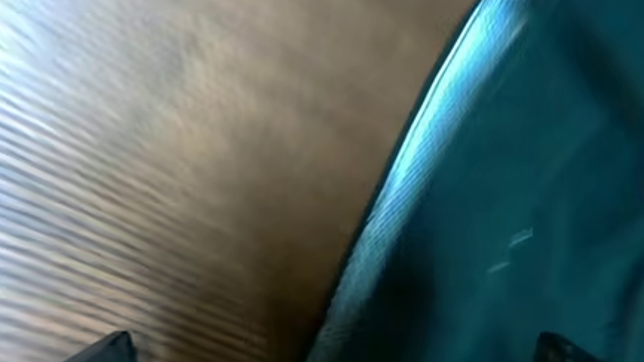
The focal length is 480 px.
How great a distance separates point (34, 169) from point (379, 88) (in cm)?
8.4

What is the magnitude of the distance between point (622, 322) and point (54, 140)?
15.3 centimetres

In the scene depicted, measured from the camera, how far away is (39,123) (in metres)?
0.099

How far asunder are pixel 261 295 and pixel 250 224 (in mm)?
18

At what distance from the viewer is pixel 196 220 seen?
0.114m

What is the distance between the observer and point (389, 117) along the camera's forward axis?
5.27 inches

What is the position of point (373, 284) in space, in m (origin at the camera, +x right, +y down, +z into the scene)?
(0.014, 0.027, 0.126)

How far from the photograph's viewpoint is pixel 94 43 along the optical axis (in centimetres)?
10.3

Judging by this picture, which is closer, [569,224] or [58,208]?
[58,208]

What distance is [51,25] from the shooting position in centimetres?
9.9

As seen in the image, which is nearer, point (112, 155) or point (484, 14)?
point (112, 155)

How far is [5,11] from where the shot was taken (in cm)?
9.6

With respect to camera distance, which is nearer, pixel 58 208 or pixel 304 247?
pixel 58 208

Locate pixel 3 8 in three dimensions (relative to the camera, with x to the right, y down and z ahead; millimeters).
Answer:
(-62, -34, 96)

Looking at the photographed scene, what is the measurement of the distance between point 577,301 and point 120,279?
0.117 metres

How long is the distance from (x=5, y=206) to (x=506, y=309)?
0.116 meters

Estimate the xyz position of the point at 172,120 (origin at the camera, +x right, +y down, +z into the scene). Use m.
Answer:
(-0.033, -0.014, 0.110)

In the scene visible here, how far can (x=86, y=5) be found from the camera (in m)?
0.102

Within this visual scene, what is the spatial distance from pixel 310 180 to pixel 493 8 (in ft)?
0.255

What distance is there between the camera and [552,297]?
0.125 meters

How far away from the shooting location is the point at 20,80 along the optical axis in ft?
0.320
